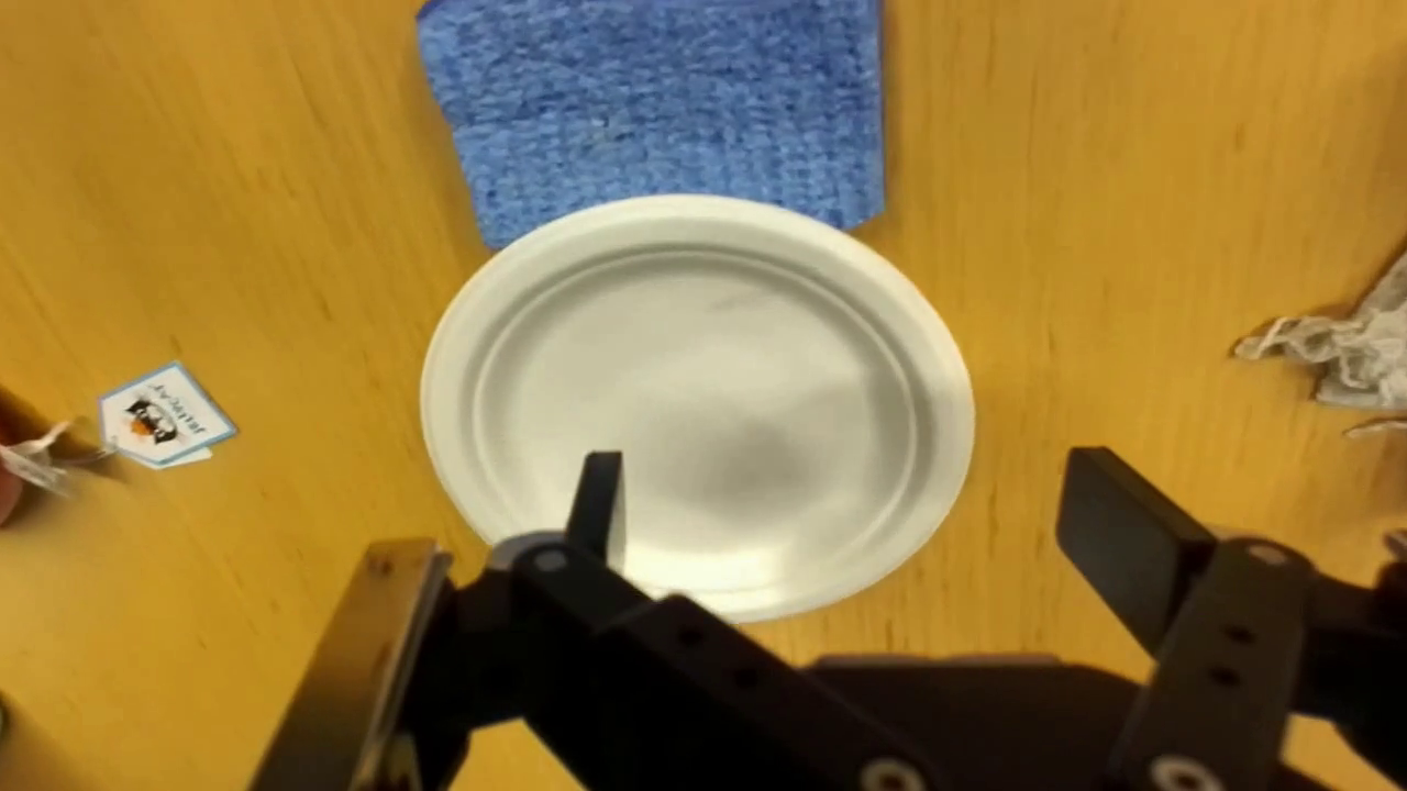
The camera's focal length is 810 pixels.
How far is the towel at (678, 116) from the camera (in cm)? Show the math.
Physical span ≈ 11.0 cm
Opposite edges: (449, 124), (881, 110)
Span in the image = √((881 - 449)² + (124 - 110)²) = 432 px
Distance from the camera = focal length · physical span / span in the image = 810 · 11.0 / 432 = 20.6 cm
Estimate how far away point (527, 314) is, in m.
0.243
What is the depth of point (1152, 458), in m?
0.261
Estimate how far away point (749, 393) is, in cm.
26.1
